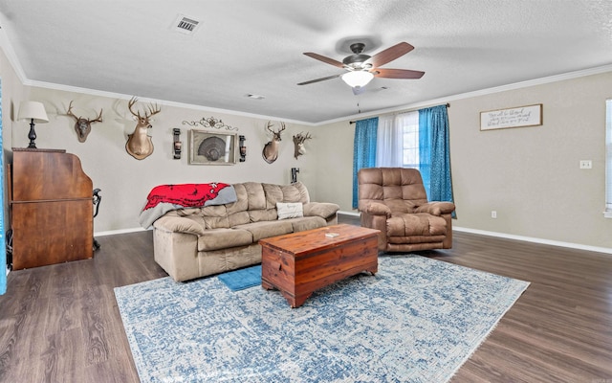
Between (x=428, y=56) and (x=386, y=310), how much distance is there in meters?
2.82

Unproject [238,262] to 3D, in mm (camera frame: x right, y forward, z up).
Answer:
(-737, 3160, -779)

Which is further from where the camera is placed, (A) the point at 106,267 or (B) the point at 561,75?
(B) the point at 561,75

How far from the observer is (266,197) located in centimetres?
414

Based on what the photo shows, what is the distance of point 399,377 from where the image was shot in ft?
4.99

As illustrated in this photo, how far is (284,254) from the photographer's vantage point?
2373 millimetres

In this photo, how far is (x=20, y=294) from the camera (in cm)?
251

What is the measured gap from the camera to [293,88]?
4.64m

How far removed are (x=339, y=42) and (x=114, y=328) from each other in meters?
3.14

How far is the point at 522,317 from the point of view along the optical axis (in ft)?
7.02

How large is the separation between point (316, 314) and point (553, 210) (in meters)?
4.08

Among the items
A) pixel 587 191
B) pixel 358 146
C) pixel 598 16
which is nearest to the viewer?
pixel 598 16

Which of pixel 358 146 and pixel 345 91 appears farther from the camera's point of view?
pixel 358 146

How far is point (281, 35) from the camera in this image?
2.85 meters

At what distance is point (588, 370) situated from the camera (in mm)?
1574

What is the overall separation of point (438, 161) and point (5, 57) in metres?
6.09

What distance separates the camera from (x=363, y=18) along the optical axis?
2.50m

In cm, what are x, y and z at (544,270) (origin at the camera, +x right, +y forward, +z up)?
(256, 311, -85)

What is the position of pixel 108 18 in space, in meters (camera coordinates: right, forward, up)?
(-1.71, 2.50, 1.49)

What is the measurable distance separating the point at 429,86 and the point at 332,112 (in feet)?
7.85

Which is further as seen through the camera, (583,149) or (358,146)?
(358,146)

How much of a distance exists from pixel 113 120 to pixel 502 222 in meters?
6.69

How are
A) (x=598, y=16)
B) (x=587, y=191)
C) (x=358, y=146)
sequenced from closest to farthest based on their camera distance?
(x=598, y=16) → (x=587, y=191) → (x=358, y=146)
